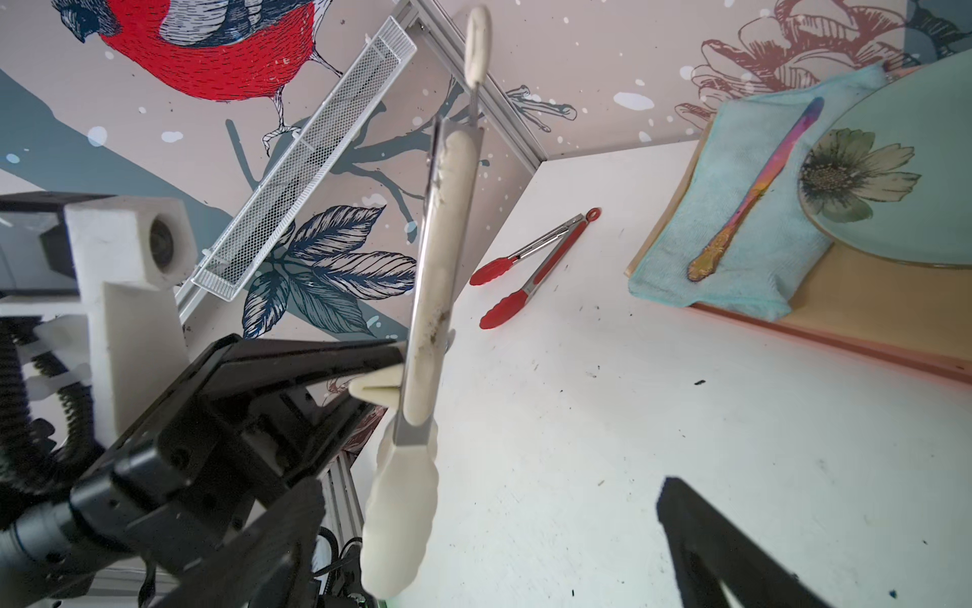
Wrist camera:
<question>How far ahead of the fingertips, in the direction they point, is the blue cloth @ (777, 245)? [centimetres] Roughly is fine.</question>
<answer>24 centimeters</answer>
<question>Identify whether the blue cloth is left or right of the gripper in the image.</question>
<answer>Right</answer>
